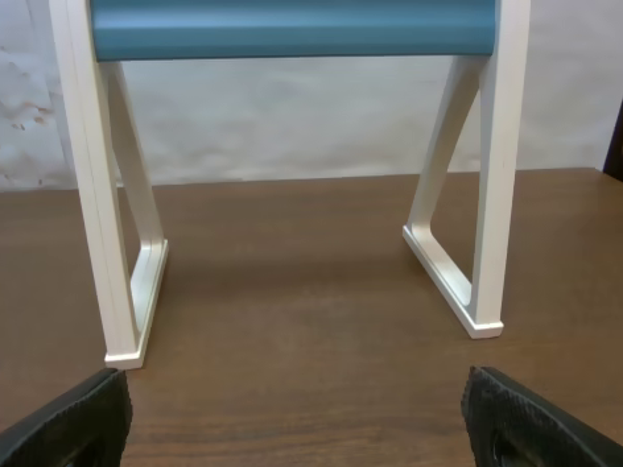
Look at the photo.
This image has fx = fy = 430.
How far left or right, up or down, and forward or back must the fingertips move to reach the stand near (293,27)?

7 millimeters left, then 63 millimeters up, then 233 millimeters forward

